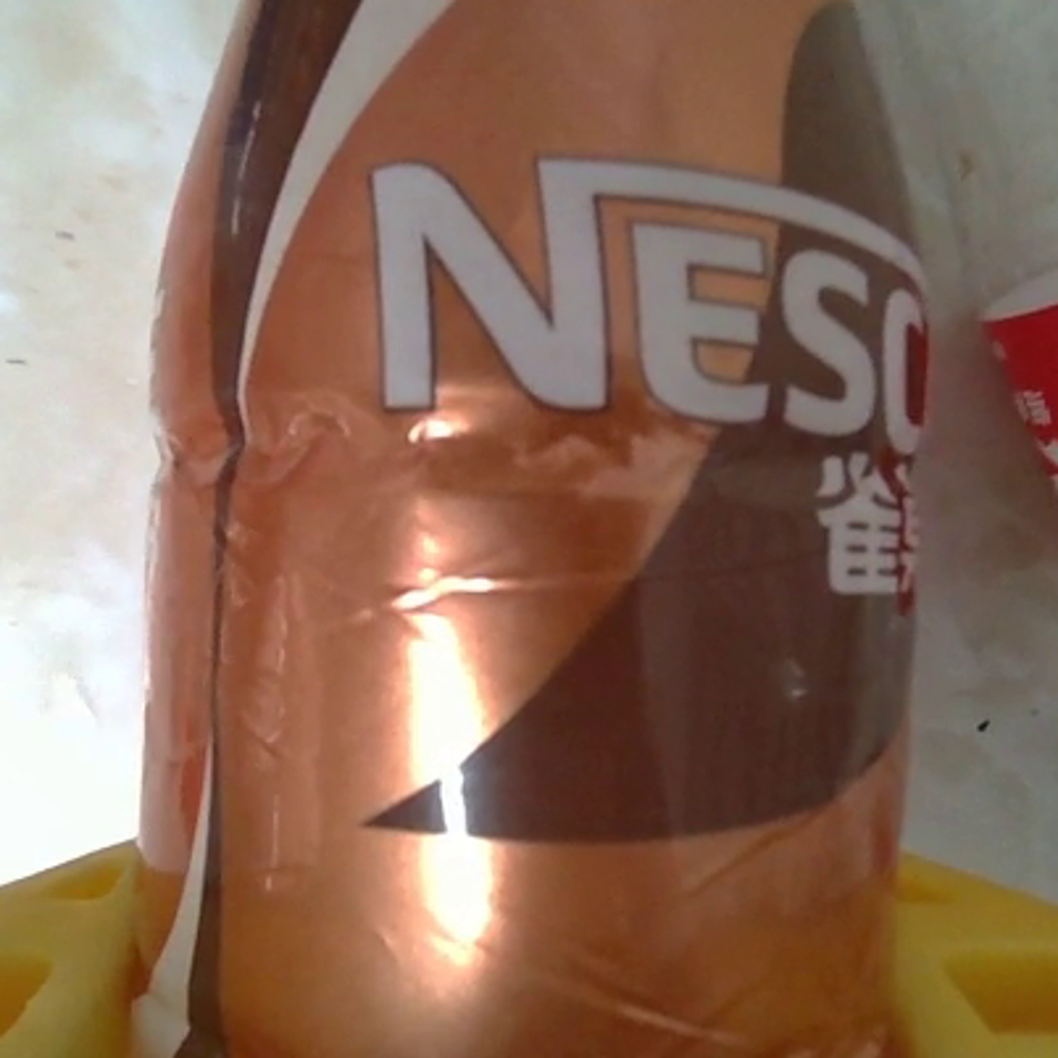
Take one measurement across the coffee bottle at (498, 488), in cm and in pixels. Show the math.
Real span ≈ 4.5 cm
Endpoints: (235, 480), (908, 501)
Apparent span = √((908 − 235)² + (501 − 480)²) = 673 px
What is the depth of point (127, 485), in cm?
15.1
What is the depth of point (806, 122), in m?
0.068
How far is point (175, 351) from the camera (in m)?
0.069
